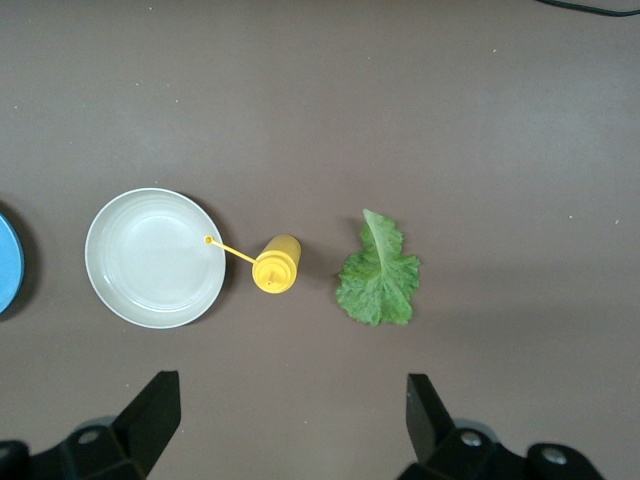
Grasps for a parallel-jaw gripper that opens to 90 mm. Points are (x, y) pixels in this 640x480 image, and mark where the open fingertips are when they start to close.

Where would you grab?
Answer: [[250, 249], [301, 284]]

